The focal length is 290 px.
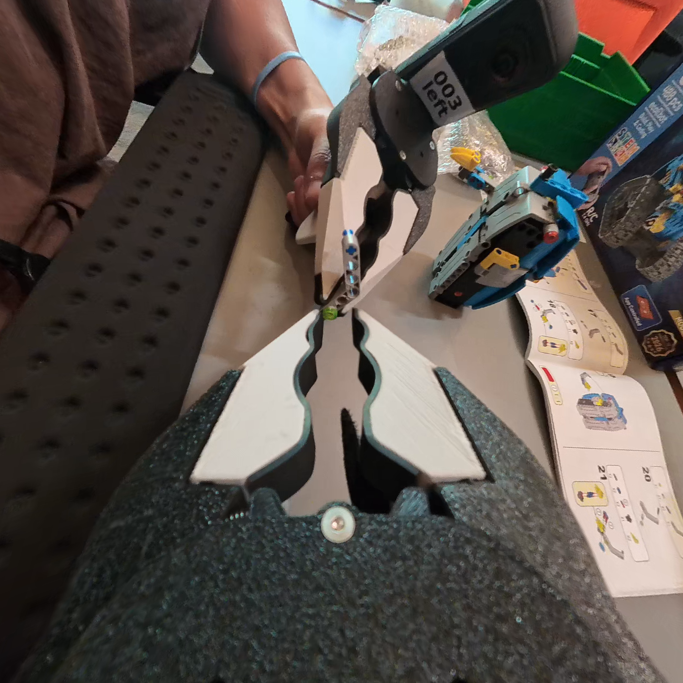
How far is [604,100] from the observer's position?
388mm

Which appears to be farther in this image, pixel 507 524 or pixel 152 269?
pixel 152 269

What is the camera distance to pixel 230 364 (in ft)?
0.682

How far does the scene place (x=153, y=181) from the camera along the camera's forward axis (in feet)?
0.747

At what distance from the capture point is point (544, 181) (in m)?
0.195

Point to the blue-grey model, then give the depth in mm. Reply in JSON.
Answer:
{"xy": [506, 236], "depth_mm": 211}

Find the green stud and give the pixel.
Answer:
(329, 313)

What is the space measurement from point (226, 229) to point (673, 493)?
1.539 feet

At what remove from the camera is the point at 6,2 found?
0.507ft

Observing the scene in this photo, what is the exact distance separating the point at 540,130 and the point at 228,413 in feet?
1.932

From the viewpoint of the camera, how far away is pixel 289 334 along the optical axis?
0.366ft

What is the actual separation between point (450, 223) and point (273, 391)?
1.114 feet

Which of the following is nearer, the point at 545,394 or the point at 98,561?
the point at 98,561

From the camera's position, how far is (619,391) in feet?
0.931

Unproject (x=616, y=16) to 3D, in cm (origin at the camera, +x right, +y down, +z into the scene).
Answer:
(44.8, -53.0, 46.7)

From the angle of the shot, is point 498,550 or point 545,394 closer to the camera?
point 498,550

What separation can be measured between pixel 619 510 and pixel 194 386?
1.170 feet

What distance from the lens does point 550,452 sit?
0.251 metres

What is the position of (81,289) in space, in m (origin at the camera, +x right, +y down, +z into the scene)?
(-0.164, -0.033, 0.181)
